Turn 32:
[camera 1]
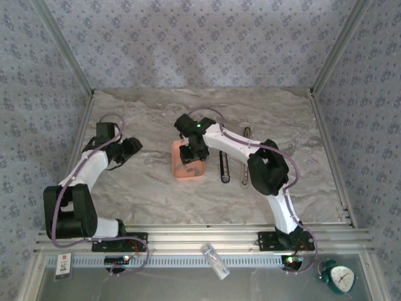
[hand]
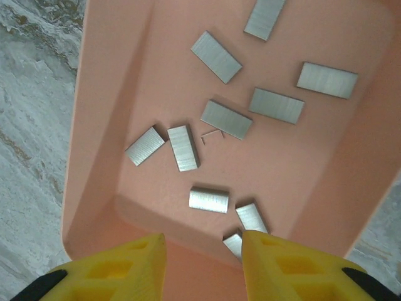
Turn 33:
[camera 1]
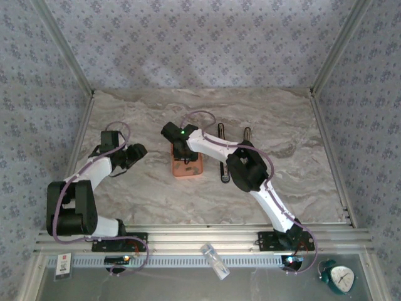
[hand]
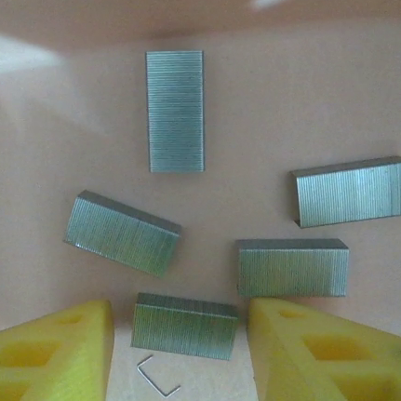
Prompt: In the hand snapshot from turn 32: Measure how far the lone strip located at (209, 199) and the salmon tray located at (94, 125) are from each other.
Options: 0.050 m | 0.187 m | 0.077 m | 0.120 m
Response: 0.077 m

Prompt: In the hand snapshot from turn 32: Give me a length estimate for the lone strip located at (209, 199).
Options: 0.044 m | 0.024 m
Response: 0.024 m

